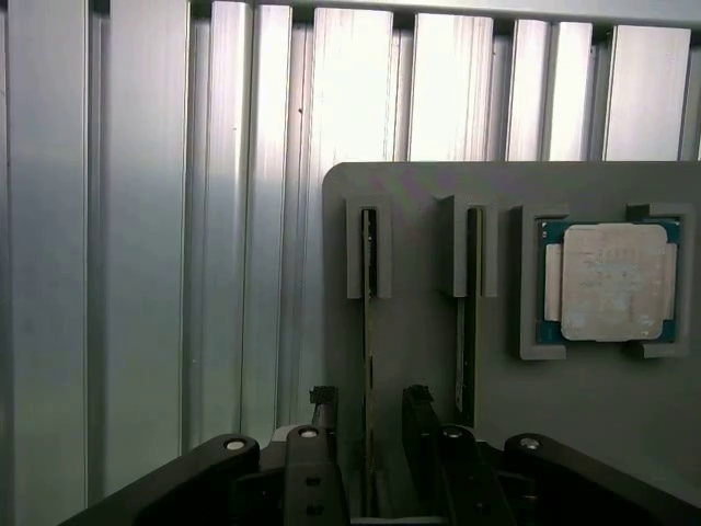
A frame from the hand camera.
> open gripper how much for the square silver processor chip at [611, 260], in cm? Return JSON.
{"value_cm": 3.8}
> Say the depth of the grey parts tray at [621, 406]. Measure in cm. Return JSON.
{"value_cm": 17.3}
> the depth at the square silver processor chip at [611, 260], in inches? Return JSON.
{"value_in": 6.1}
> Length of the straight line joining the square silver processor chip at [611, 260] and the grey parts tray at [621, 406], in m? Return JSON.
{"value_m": 0.063}
